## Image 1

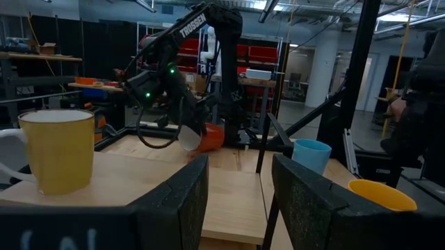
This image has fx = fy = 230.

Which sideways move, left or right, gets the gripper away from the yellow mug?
right

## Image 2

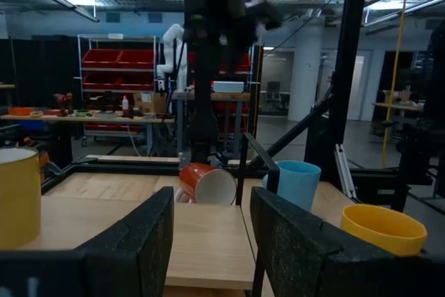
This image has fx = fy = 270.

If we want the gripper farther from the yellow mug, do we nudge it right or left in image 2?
left

